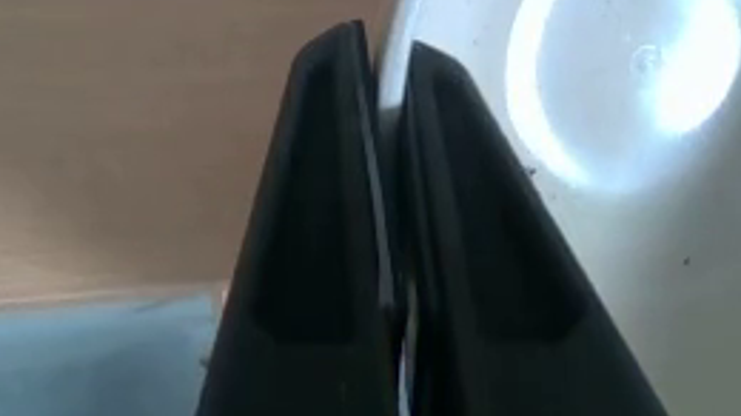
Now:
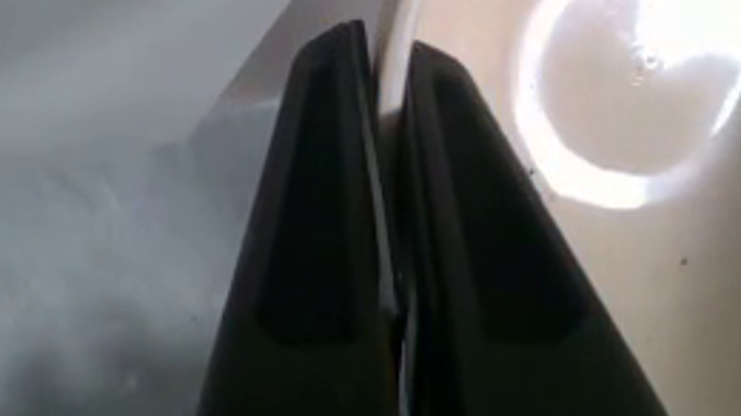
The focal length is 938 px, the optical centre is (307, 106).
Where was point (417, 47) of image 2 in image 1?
on the gripper
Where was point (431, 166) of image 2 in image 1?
on the gripper
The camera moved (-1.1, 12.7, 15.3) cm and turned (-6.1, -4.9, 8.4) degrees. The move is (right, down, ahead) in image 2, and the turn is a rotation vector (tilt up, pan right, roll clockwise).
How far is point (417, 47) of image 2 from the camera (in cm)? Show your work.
Match in image 1: it moves with the camera, so can't triangulate
Depth ≈ 11.1 cm
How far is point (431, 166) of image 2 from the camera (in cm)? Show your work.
Match in image 1: it moves with the camera, so can't triangulate
Depth ≈ 9.7 cm
